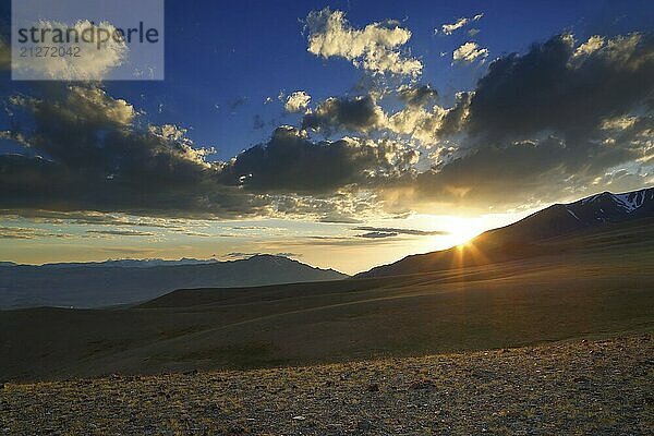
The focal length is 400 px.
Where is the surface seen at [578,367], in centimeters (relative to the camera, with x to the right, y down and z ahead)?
(1129, 673, 1806)

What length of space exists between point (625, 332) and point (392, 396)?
21.9 meters

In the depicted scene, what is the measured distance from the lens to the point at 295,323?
143 ft

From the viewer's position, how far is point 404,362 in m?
23.1

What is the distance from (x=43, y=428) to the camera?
13.6 m

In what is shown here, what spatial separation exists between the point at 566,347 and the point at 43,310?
271 ft

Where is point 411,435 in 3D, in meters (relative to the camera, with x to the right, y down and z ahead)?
(2.47, 6.37, 11.77)

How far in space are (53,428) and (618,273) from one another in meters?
72.8

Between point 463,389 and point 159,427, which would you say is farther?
point 463,389

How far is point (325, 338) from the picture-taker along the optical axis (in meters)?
35.2

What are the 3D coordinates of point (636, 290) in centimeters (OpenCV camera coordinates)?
(3311, 777, 4306)

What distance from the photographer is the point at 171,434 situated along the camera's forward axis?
12.5 metres

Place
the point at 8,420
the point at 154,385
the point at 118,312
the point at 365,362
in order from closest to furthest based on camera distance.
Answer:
the point at 8,420, the point at 154,385, the point at 365,362, the point at 118,312

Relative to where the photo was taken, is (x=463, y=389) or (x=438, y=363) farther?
(x=438, y=363)

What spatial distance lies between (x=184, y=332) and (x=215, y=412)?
41.8 meters

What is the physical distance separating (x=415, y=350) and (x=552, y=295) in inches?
975

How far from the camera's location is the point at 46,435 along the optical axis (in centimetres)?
1295

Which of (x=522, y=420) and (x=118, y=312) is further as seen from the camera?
(x=118, y=312)

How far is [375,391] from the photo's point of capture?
16.6m

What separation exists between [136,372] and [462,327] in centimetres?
2719

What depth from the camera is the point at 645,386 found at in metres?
14.8

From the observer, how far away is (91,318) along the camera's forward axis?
6581 cm

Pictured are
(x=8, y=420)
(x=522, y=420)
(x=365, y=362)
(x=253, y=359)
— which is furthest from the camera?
(x=253, y=359)
